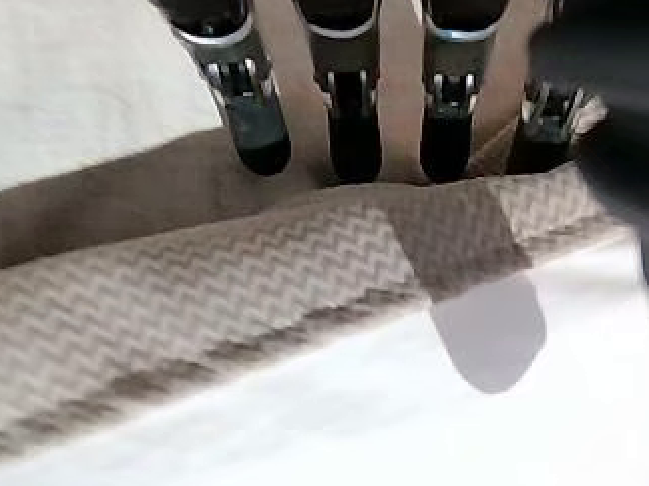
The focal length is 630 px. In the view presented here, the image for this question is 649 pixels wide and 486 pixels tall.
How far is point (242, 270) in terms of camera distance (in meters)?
0.10

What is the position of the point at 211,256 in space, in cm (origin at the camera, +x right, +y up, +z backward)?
(-1.8, -0.2, -10.6)

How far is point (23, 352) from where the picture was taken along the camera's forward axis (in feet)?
0.32

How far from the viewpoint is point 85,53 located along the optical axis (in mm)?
136

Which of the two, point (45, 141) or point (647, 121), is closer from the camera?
point (647, 121)

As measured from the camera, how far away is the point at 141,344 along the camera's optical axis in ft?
0.33

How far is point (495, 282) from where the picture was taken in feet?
0.36

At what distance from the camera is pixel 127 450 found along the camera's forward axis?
10.2cm

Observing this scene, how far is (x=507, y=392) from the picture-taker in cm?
12.4

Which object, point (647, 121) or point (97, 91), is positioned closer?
point (647, 121)

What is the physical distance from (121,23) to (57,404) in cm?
7.9

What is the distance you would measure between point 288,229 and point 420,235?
23 millimetres

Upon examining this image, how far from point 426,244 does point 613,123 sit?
5.0 cm

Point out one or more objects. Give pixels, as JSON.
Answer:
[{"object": "beige woven band", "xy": [115, 322]}]

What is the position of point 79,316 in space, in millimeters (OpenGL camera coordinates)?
(-38, -12, -101)

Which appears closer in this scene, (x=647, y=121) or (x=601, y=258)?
(x=647, y=121)

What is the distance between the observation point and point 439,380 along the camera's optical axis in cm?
11.6
